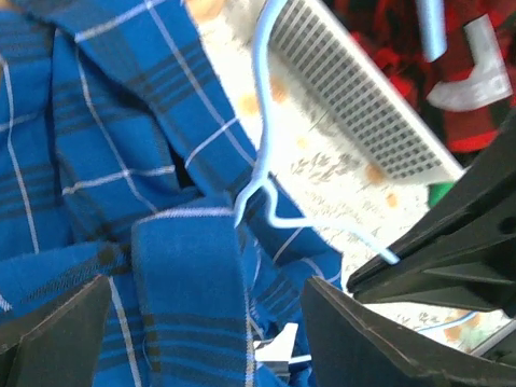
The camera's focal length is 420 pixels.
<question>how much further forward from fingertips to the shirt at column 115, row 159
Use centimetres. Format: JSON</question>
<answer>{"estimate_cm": 18.2}</answer>
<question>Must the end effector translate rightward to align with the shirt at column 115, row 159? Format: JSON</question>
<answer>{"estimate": false}</answer>
